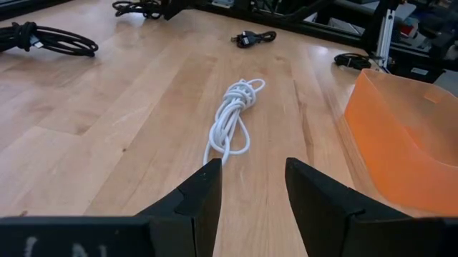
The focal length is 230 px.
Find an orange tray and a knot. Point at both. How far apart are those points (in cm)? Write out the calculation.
Orange tray: pixel (401, 111), depth ≈ 34.0 cm
Knot: pixel (24, 31), depth ≈ 28.6 cm
Difference in the image plane ≈ 51.9 cm
Depth difference = 34.0 - 28.6 = 5.4 cm
Distance = √(difference in the image plane² + depth difference²) = √(51.9² + 5.4²) = 52.2 cm
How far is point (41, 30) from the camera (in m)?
0.296
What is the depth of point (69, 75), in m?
0.295
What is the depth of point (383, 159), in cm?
24.2
